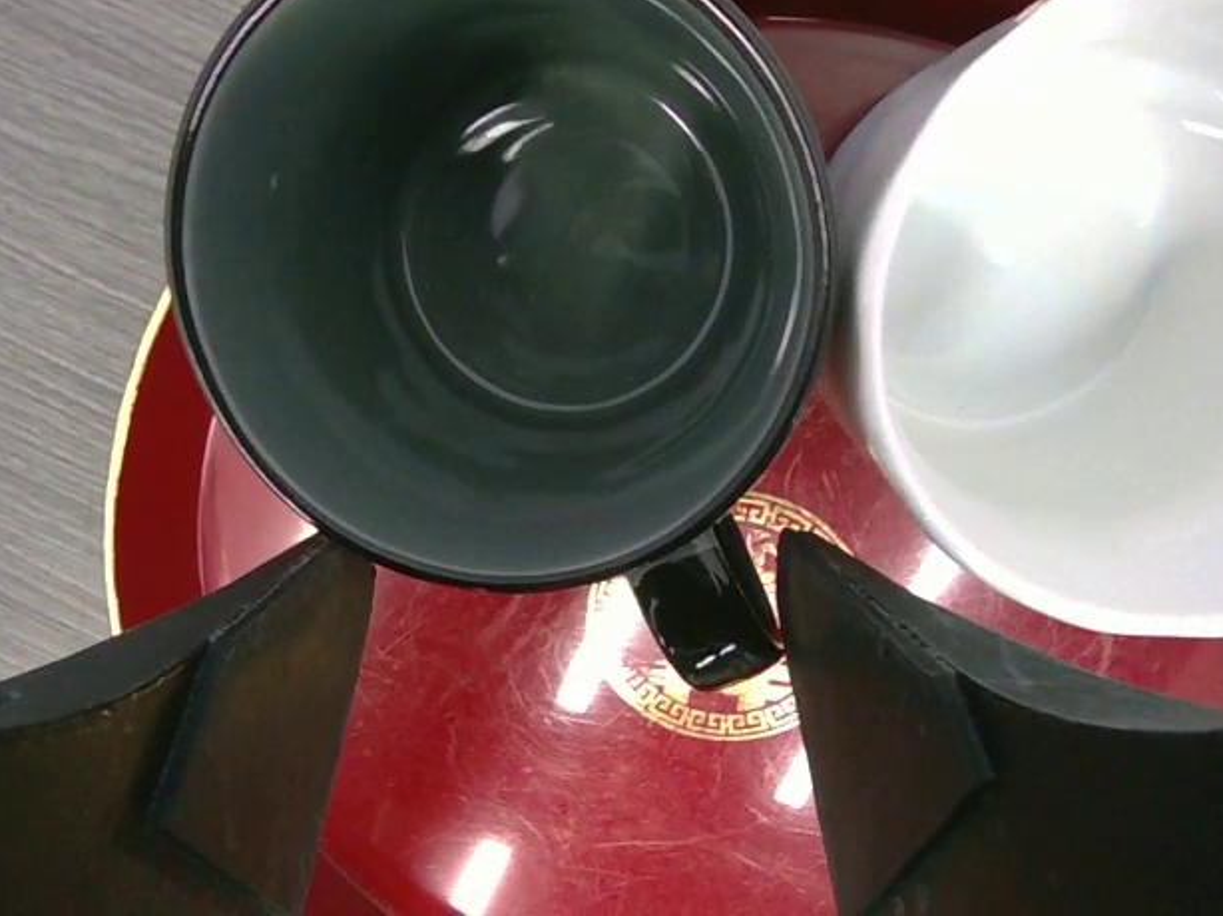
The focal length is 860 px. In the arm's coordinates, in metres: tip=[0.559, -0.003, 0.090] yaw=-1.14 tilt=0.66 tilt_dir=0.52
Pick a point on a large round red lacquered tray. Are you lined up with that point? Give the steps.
Large round red lacquered tray: pixel (558, 787)
Going straight down, the gripper lands at: (570, 546)
Offset right in the image: about -0.009 m
Offset up in the image: about -0.095 m
Image right, in the arm's axes = (cos(yaw), sin(yaw)) = (cos(-1.14), sin(-1.14)) = (0.418, -0.909)
Image up, in the arm's axes = (-sin(yaw), cos(yaw)) = (0.909, 0.418)
Move = offset right * image right + offset up * image up = -0.009 * (0.418, -0.909) + (-0.095) * (0.909, 0.418) = (-0.090, -0.032) m
Target = tip + move = (0.559, -0.003) + (-0.090, -0.032) = (0.469, -0.035) m
Distance to move = sqrt((-0.090)^2 + (-0.032)^2) = 0.096 m
Lined up (within 0.02 m)? 0.096 >= 0.02, so no
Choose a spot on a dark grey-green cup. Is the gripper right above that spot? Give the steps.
Dark grey-green cup: pixel (500, 253)
Going straight down, the gripper lands at: (570, 546)
Offset right in the image: about -0.014 m
Offset up in the image: about 0.049 m
Image right, in the arm's axes = (cos(yaw), sin(yaw)) = (cos(-1.14), sin(-1.14)) = (0.418, -0.909)
Image up, in the arm's axes = (-sin(yaw), cos(yaw)) = (0.909, 0.418)
Move = offset right * image right + offset up * image up = -0.014 * (0.418, -0.909) + 0.049 * (0.909, 0.418) = (0.039, 0.033) m
Target = tip + move = (0.559, -0.003) + (0.039, 0.033) = (0.598, 0.030) m
Distance to move = sqrt(0.039^2 + 0.033^2) = 0.051 m
Lined up (within 0.02 m)? 0.051 >= 0.02, so no
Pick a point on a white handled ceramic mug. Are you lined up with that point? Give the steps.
White handled ceramic mug: pixel (1074, 220)
Going straight down, the gripper lands at: (570, 546)
Offset right in the image: about 0.099 m
Offset up in the image: about 0.057 m
Image right, in the arm's axes = (cos(yaw), sin(yaw)) = (cos(-1.14), sin(-1.14)) = (0.418, -0.909)
Image up, in the arm's axes = (-sin(yaw), cos(yaw)) = (0.909, 0.418)
Move = offset right * image right + offset up * image up = 0.099 * (0.418, -0.909) + 0.057 * (0.909, 0.418) = (0.093, -0.066) m
Target = tip + move = (0.559, -0.003) + (0.093, -0.066) = (0.652, -0.069) m
Distance to move = sqrt(0.093^2 + (-0.066)^2) = 0.114 m
Lined up (within 0.02 m)? 0.114 >= 0.02, so no
